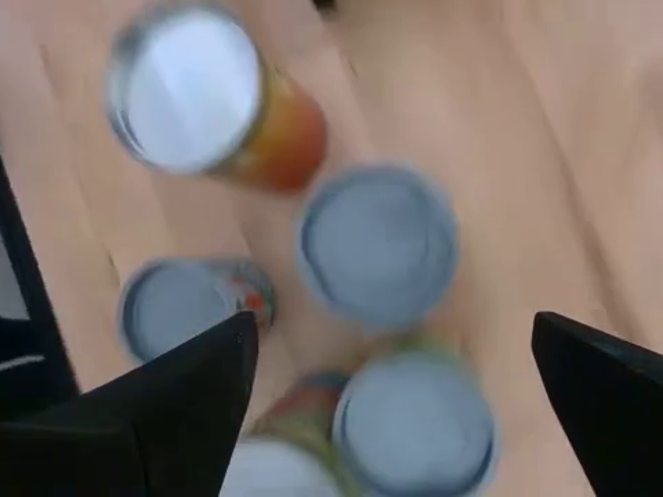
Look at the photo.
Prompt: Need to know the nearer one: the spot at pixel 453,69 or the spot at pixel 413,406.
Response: spot at pixel 413,406

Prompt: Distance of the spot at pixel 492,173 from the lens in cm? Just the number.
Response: 23.9

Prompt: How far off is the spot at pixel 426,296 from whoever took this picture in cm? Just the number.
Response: 16.6

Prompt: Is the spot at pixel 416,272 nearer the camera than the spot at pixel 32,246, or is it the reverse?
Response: spot at pixel 416,272

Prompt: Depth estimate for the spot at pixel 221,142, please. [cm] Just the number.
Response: 17.1

